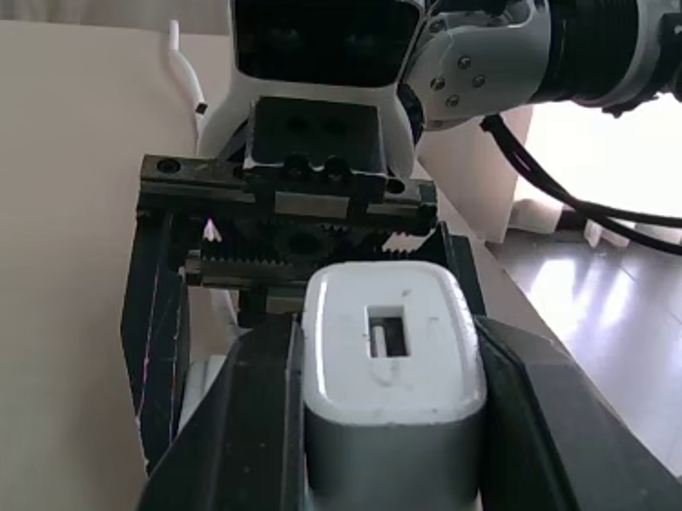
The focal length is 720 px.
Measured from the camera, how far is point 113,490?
168 millimetres

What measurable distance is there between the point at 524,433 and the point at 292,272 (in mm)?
129

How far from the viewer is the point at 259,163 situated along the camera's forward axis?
6.91 inches

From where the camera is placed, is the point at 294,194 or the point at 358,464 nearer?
the point at 358,464

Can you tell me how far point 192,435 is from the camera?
2.82 inches

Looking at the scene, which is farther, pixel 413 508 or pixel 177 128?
pixel 177 128

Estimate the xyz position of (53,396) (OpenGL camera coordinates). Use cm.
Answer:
(-8.0, -4.0, -19.3)

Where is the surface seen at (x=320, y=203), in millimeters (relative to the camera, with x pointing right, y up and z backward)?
(-5, 13, -182)

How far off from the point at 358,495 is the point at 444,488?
0.035 ft

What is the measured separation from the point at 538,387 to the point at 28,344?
18.0cm

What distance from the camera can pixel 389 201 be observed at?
0.605 ft

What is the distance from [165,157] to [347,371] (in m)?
0.113

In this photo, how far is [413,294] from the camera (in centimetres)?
10.1

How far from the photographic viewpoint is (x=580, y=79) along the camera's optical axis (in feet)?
0.979

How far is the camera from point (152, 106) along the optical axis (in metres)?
0.422

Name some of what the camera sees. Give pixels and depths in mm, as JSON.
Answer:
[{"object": "white charger", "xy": [391, 446], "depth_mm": 82}]

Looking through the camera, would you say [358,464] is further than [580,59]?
No

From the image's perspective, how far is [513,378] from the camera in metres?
0.080
